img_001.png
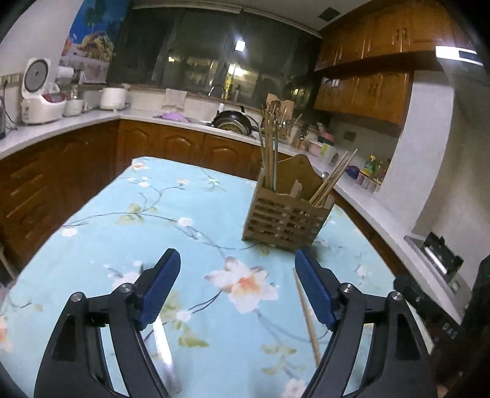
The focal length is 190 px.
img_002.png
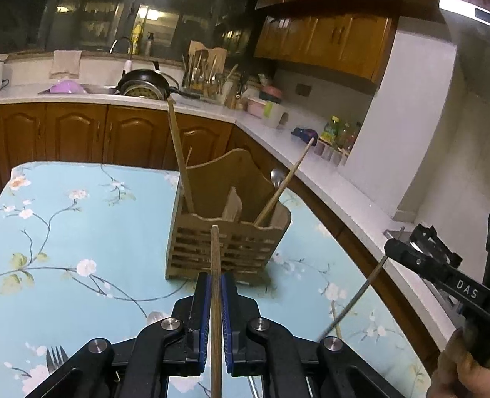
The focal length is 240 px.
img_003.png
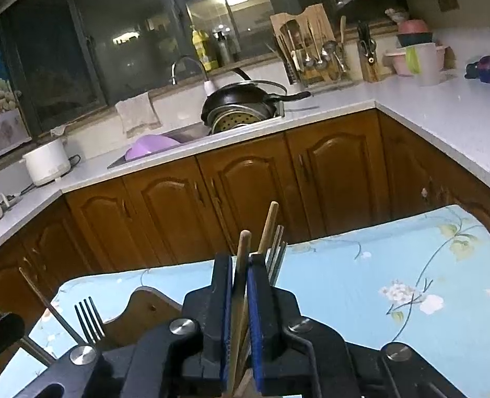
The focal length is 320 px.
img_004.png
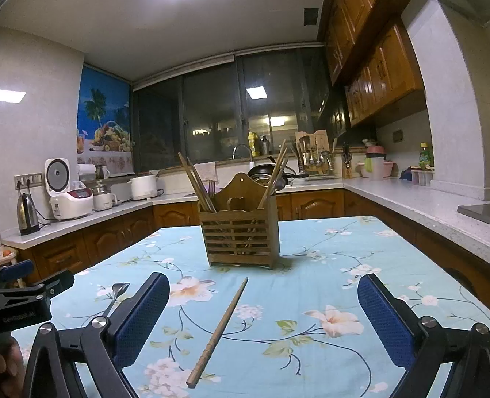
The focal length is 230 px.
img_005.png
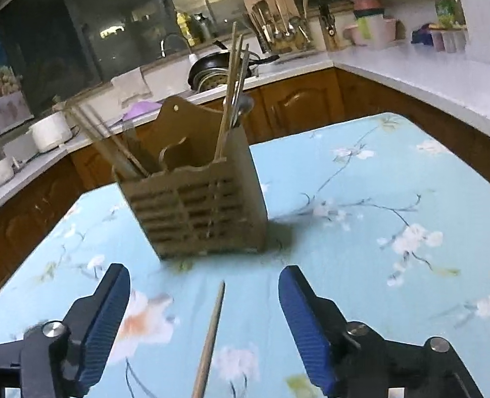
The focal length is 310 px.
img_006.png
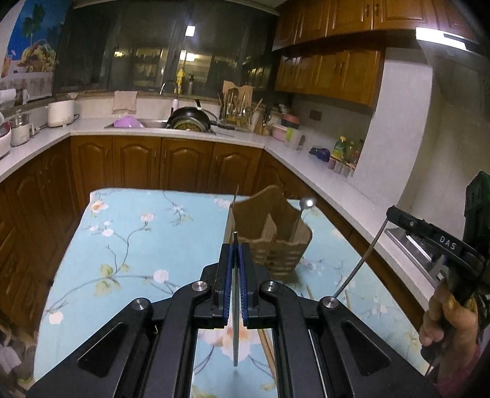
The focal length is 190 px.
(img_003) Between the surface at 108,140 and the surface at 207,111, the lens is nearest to the surface at 207,111.
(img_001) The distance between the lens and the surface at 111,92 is 45.8 in.
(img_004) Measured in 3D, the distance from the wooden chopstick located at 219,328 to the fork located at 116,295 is 8.8 in.
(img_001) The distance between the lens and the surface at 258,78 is 65.0 in.
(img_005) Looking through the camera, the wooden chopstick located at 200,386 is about 8.1 in away.
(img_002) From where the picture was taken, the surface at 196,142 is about 51.3 in away.
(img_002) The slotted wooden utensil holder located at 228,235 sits 11.4 in from the camera.
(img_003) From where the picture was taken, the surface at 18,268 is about 39.7 in away.
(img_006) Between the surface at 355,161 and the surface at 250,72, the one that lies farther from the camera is the surface at 250,72.
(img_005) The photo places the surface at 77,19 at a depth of 66.3 in.
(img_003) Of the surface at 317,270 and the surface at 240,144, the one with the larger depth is the surface at 240,144.
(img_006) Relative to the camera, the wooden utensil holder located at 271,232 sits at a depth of 12.7 in.
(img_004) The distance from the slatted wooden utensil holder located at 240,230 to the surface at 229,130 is 75.5 in.
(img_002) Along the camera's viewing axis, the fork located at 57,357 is 5.7 in out.
